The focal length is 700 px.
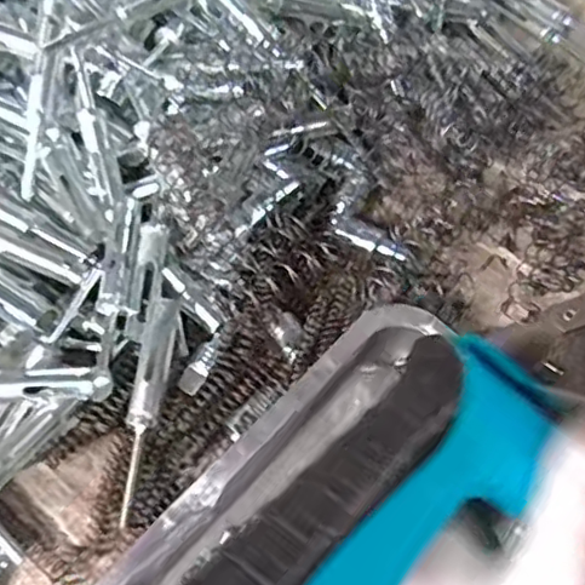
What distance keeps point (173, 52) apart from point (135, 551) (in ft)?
1.103

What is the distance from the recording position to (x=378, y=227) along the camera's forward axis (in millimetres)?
461

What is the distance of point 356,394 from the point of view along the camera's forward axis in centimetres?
41.4

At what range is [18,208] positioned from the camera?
0.502 m

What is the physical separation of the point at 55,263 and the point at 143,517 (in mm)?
173

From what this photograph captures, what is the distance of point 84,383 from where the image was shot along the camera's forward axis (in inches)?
16.41

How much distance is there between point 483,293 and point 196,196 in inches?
7.98

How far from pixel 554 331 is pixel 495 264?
0.205 feet

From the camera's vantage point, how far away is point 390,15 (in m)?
0.508

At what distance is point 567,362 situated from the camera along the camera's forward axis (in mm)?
408

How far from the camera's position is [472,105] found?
478 mm

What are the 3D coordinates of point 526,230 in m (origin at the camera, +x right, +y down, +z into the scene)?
(0.157, -0.041, 0.447)

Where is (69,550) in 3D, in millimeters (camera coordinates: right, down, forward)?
(-124, 150, 430)

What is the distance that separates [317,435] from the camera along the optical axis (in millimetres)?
407

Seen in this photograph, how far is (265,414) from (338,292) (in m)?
0.096

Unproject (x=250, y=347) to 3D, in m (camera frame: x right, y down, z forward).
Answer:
(-0.022, 0.034, 0.444)

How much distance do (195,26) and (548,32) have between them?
0.868 ft

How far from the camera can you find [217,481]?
38.7cm
